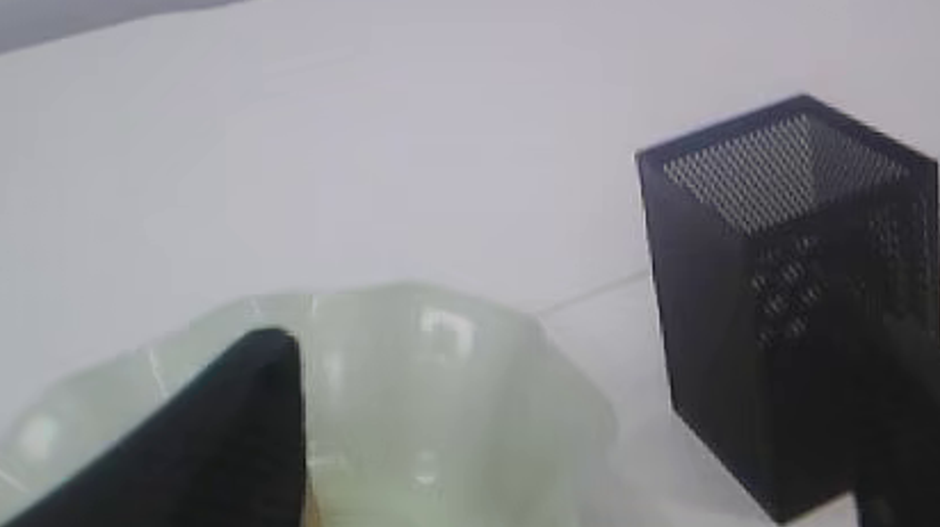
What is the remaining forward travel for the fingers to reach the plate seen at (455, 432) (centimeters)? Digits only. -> 23.4
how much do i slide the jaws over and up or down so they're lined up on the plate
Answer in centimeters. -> left 4.0 / down 18.0
